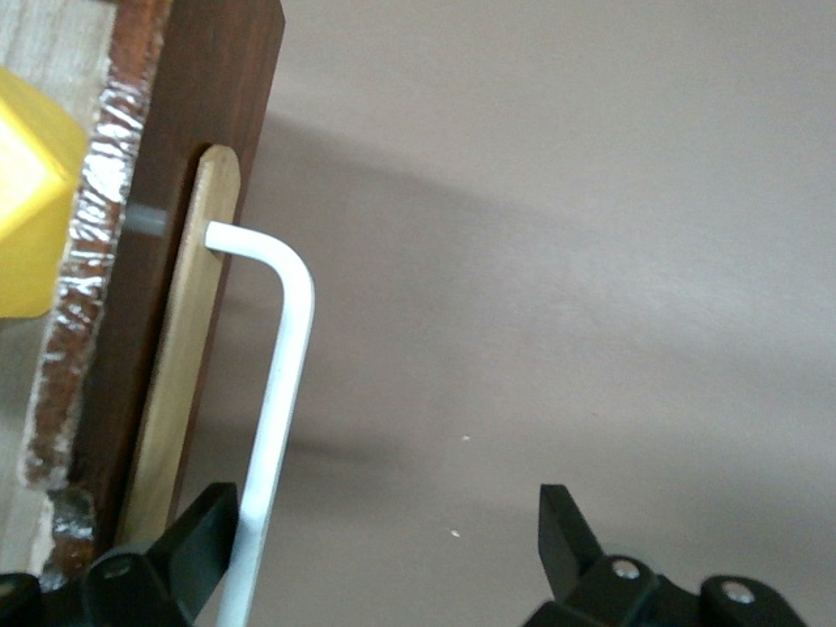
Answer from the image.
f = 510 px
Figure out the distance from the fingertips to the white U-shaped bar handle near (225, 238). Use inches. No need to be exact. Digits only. 4
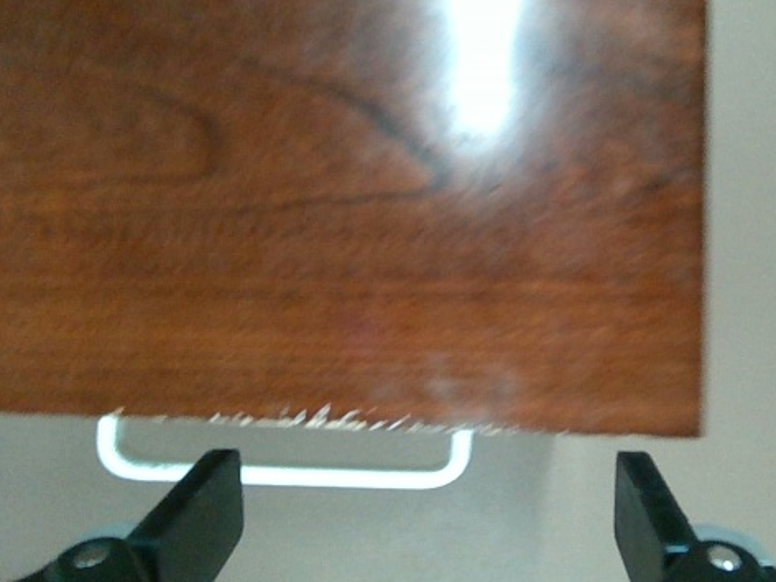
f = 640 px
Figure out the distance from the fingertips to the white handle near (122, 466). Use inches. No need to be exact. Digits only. 14
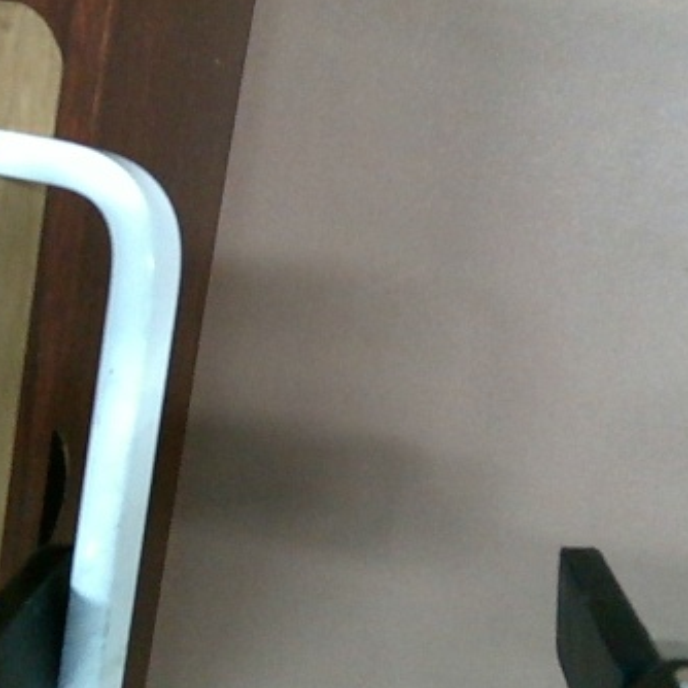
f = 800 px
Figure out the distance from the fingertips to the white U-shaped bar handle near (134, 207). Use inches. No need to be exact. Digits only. 3
